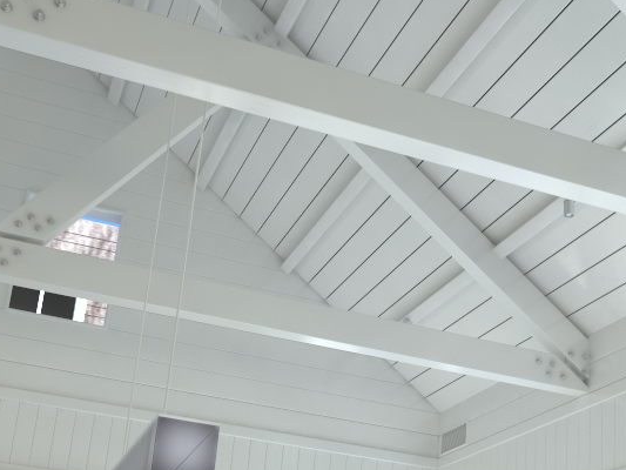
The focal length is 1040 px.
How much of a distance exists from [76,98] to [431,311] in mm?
3391

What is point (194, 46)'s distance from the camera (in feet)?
12.5

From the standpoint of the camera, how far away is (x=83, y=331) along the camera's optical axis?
8.02 metres

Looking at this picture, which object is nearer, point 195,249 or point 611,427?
point 611,427

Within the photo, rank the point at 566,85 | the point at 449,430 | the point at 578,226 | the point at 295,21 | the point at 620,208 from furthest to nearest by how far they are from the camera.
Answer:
the point at 449,430 → the point at 295,21 → the point at 578,226 → the point at 566,85 → the point at 620,208

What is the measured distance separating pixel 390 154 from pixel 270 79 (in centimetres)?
295

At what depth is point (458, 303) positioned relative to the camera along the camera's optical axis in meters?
7.50

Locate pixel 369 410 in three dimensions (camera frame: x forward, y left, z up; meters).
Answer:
(8.53, -0.47, -1.46)

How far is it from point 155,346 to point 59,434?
1.02 m

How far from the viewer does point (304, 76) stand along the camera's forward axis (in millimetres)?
3918

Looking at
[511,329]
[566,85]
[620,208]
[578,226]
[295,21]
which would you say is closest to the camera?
[620,208]

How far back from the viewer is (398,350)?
6.23m

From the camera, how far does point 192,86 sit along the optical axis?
3.81 m

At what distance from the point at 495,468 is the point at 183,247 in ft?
10.1

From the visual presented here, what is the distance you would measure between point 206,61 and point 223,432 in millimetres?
4762

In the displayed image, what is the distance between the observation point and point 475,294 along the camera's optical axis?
23.9ft

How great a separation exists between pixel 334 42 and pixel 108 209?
8.96 ft

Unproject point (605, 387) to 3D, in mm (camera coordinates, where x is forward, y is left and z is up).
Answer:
(6383, -1842, -948)

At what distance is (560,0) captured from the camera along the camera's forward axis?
5.27 metres

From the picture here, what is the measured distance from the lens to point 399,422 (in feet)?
28.1

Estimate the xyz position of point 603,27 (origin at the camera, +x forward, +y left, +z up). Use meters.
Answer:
(5.30, -1.45, 1.02)

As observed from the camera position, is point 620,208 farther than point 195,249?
No

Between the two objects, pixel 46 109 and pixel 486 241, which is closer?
pixel 486 241
